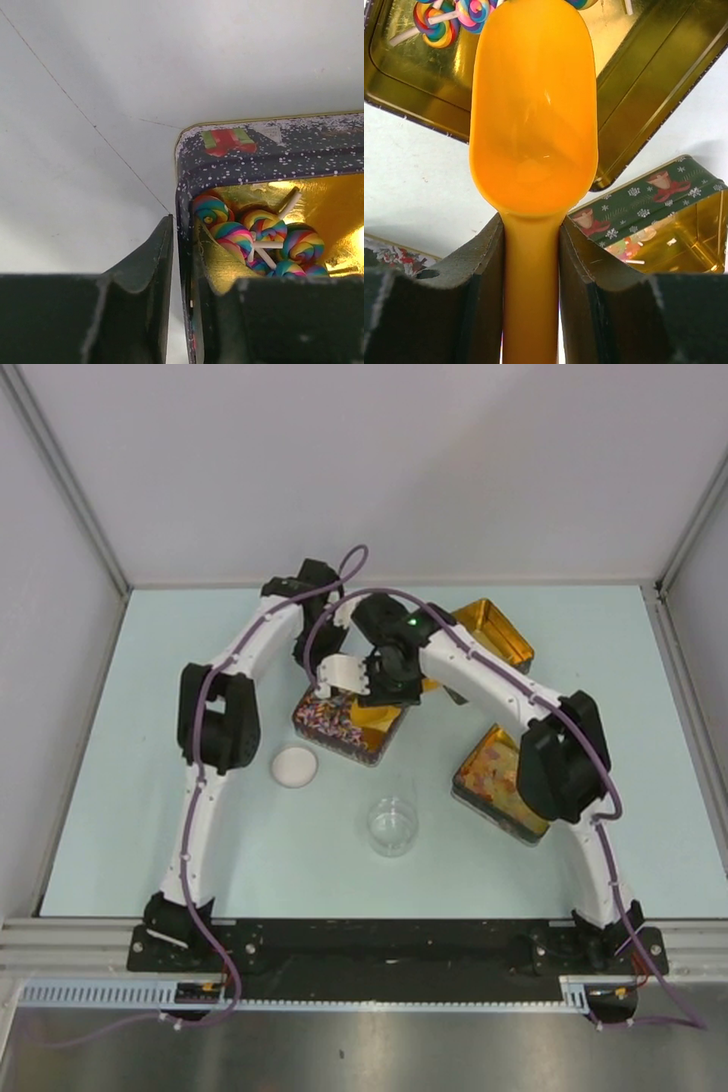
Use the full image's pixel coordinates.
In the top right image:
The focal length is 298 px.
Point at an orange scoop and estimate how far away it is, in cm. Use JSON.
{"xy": [532, 114], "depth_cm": 12.9}
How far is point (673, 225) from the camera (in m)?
0.36
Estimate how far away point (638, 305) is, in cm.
3.7
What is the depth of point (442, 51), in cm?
18.1
